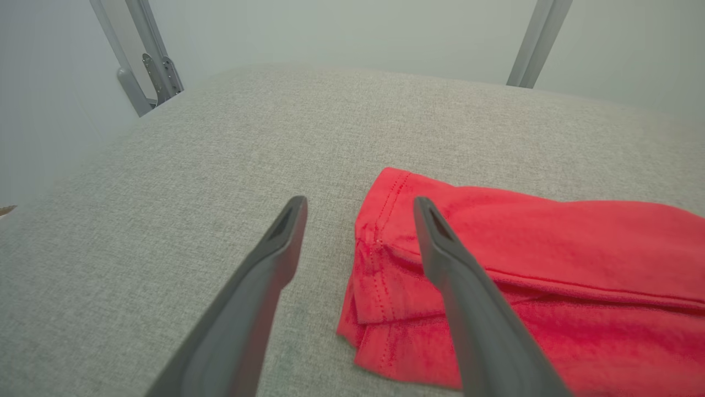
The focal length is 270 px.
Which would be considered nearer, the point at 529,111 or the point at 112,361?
the point at 112,361

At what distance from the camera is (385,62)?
2.225 feet

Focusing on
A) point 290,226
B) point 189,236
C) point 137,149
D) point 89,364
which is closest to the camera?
point 290,226

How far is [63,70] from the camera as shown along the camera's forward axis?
0.542 meters

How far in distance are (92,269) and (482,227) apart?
23.4 cm

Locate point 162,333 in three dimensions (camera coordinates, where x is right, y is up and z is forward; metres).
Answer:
(-0.099, -0.076, 0.133)

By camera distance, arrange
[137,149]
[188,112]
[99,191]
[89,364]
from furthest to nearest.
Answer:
[188,112]
[137,149]
[99,191]
[89,364]

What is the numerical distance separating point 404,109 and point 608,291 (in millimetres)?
224

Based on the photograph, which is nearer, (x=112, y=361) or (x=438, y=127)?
(x=112, y=361)

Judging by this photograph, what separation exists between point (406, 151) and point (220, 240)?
0.519 feet

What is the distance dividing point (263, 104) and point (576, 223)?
0.969 feet

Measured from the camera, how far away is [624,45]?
55.2 centimetres

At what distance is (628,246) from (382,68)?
65.0 centimetres

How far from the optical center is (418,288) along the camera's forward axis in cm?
13.0

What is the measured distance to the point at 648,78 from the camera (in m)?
0.578

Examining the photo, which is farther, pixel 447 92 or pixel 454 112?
pixel 447 92

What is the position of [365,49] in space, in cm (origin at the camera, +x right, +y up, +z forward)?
(2.7, 34.1, 66.9)

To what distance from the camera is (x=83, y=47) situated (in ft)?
1.904

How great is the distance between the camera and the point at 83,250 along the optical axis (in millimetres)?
165

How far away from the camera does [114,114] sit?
26.55 inches

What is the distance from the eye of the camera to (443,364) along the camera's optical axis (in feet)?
0.390

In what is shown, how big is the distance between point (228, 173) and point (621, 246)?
0.834ft

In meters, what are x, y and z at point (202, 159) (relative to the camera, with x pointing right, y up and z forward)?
(-0.130, 0.024, 0.228)
